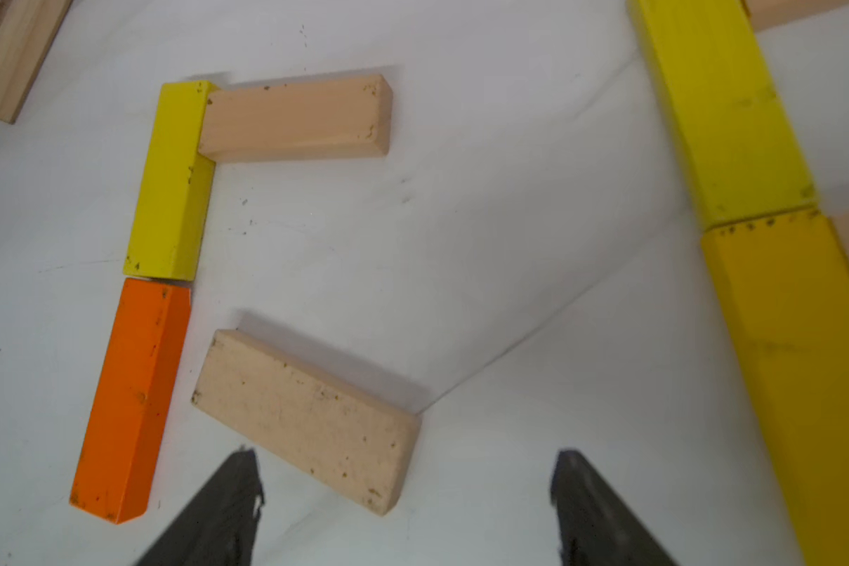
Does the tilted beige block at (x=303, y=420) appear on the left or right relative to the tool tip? Left
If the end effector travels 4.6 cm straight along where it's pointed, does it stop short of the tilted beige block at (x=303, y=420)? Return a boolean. True
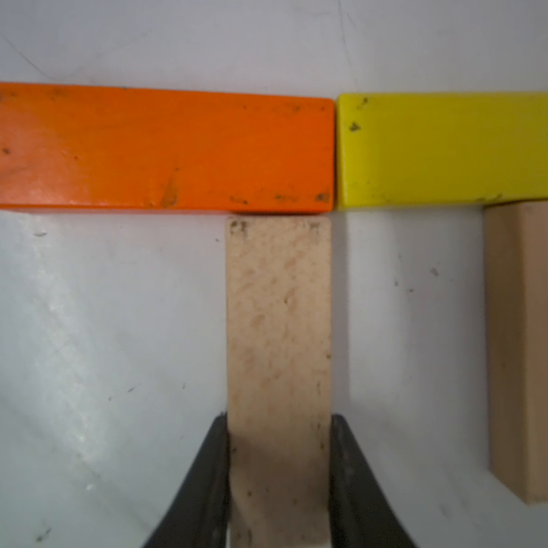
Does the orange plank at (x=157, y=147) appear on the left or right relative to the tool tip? Left
